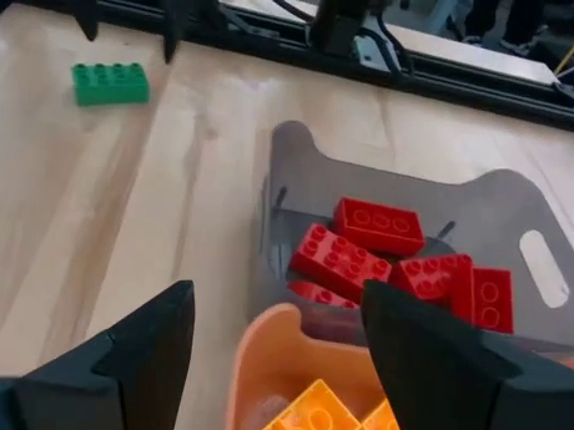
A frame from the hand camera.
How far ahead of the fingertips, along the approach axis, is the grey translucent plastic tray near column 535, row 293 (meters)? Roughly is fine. 0.13 meters along the approach axis.
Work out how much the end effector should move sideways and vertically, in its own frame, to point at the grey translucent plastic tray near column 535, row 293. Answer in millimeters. Shift 179 millimeters to the right and 74 millimeters down.
